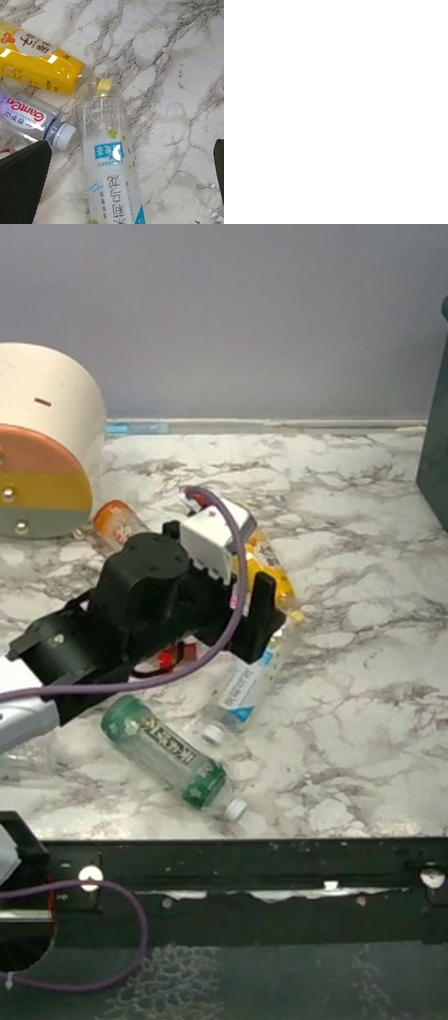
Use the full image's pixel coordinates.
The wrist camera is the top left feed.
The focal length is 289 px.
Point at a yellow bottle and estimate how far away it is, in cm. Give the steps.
Location: (7, 49)
Edge pixels: (3, 76), (22, 29)
Span in pixels = √((22 - 3)² + (76 - 29)²) = 51 px
True span ≈ 6.3 cm
Depth = focal length · true span / span in pixels = 289 · 6.3 / 51 = 35.7 cm
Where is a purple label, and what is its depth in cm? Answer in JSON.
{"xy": [4, 107], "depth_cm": 33.4}
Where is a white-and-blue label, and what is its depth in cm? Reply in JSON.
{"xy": [110, 179], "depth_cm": 32.2}
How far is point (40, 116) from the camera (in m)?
0.34
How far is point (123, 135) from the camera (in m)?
0.35
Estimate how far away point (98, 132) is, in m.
0.34
